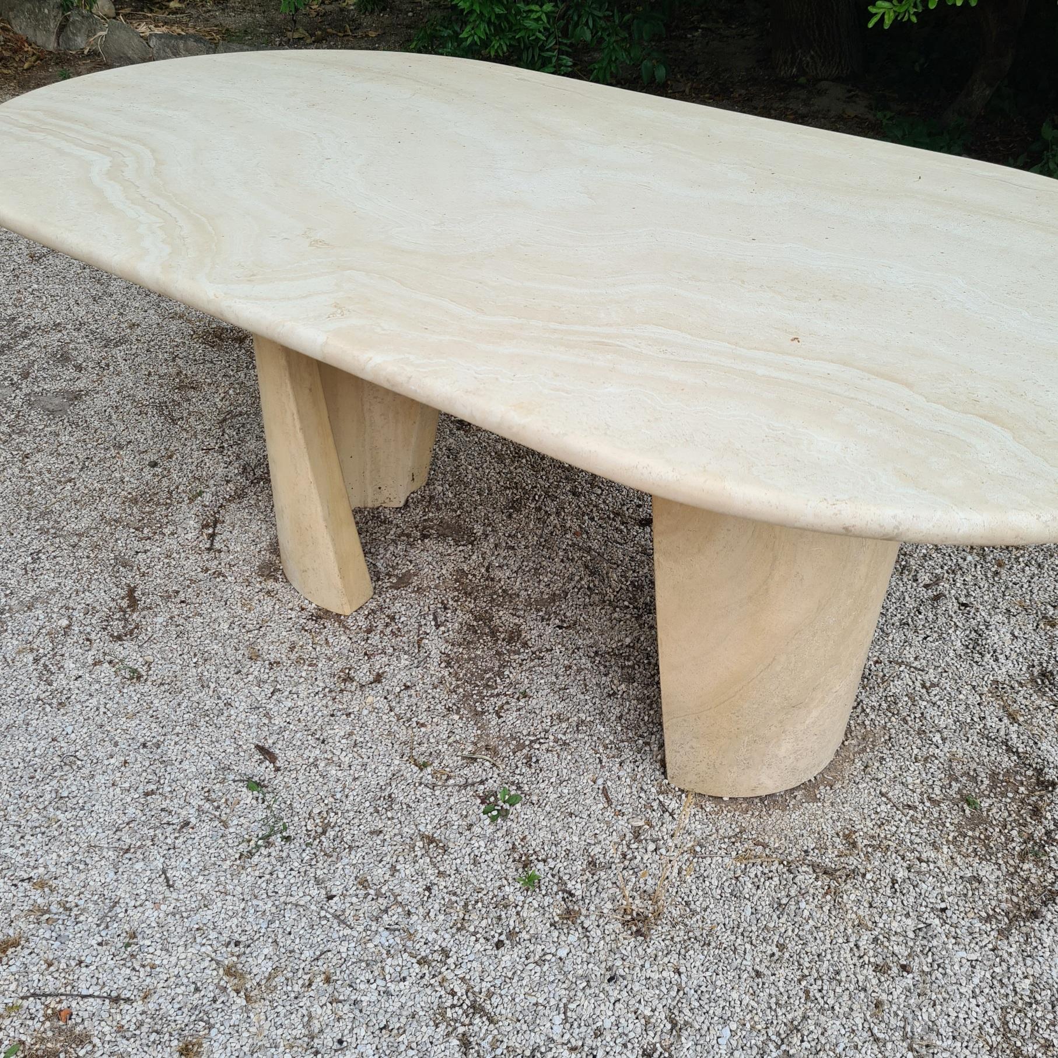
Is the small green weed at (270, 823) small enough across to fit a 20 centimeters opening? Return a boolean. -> True
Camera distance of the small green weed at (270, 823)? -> Approximately 257 centimeters.
